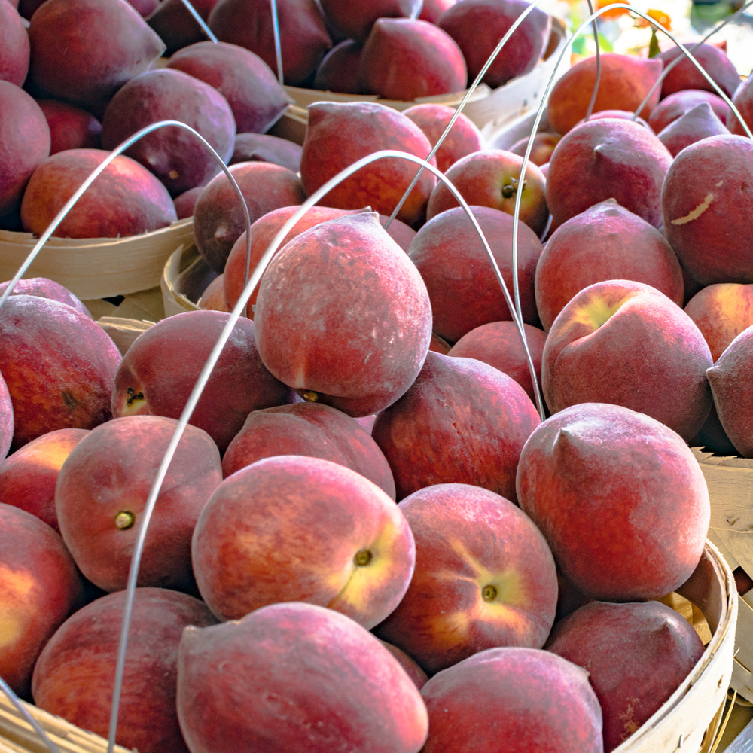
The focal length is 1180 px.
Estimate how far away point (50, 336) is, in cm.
51.1
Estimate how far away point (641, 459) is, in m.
0.442
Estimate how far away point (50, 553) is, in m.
0.444
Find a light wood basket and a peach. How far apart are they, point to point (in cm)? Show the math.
Light wood basket: pixel (483, 97), depth ≈ 86.0 cm
Peach: pixel (303, 541), depth ≈ 40.1 cm
Gap in the image plane ≈ 27.9 cm
Depth gap = 86.0 - 40.1 = 45.9 cm
Distance = √(gap in the image plane² + depth gap²) = √(27.9² + 45.9²) = 53.7 cm
